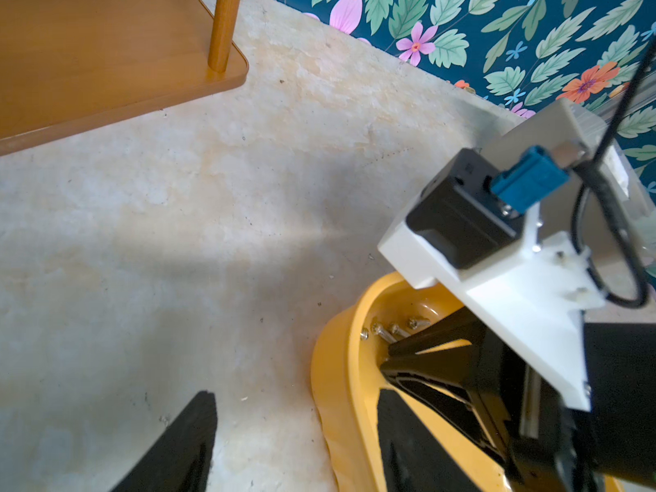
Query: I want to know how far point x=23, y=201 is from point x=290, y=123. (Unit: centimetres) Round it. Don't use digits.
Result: Nineteen centimetres
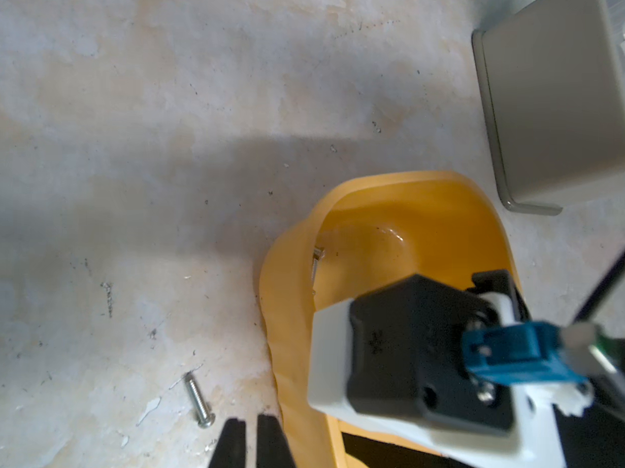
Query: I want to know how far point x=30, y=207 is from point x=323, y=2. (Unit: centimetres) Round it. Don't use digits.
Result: Twenty-six centimetres
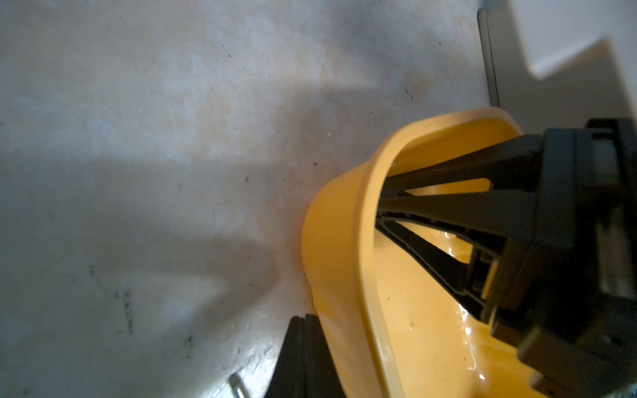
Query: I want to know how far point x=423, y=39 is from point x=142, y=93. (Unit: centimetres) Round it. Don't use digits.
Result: Twenty-four centimetres
